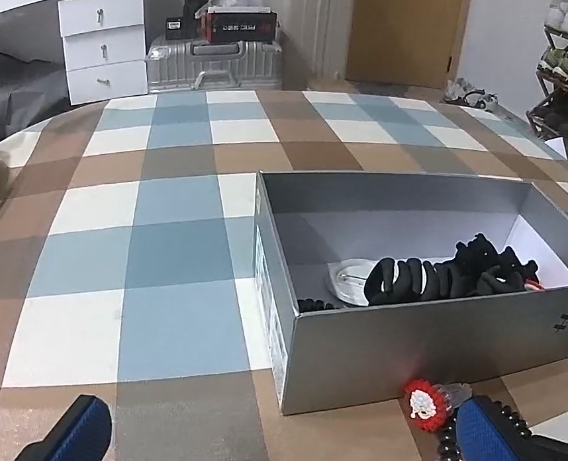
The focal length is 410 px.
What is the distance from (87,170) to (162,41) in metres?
1.233

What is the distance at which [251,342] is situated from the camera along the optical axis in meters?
0.195

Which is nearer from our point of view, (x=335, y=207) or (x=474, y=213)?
(x=335, y=207)

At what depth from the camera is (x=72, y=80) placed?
1436 mm

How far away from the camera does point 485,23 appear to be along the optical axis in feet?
6.298

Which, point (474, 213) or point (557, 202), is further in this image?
point (557, 202)

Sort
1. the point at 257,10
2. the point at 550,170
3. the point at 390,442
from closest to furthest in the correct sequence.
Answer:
the point at 390,442 → the point at 550,170 → the point at 257,10

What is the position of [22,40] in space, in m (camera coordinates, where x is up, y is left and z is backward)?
(1.007, 1.291, -1.580)

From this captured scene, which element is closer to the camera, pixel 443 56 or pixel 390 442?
pixel 390 442

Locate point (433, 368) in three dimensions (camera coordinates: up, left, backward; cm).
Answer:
(-5.8, -6.5, -16.1)

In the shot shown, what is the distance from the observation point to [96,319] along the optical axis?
0.649ft

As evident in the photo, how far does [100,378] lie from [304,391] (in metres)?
0.096

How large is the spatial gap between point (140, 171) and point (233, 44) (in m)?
1.138

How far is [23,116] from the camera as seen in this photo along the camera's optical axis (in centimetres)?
144.3

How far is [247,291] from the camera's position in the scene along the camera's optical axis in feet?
0.733

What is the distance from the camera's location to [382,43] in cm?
208.8

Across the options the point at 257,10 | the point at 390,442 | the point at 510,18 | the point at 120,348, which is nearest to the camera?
the point at 390,442

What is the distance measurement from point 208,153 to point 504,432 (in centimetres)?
33.0

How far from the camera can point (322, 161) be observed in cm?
36.6

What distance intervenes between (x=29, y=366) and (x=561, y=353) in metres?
0.290

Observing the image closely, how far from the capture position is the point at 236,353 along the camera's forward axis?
0.618 ft

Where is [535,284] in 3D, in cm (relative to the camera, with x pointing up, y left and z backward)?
(-2.7, -14.8, -20.5)

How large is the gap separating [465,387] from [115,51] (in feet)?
5.465
